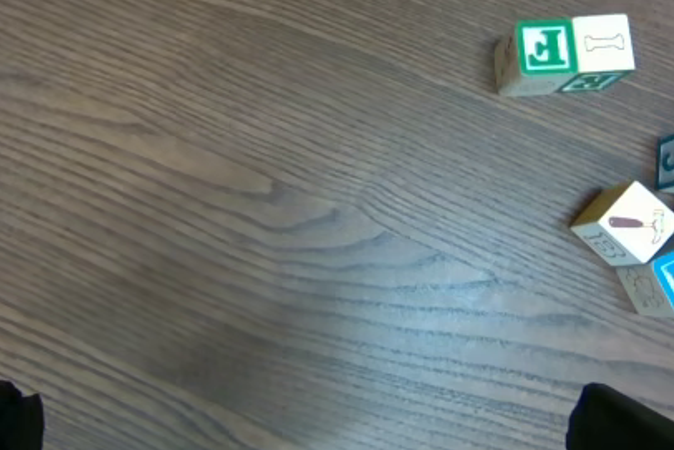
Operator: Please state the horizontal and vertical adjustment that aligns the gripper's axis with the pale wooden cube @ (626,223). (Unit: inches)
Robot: right 6.7 inches and down 1.7 inches
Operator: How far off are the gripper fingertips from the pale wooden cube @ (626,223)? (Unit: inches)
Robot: ~9.6 inches
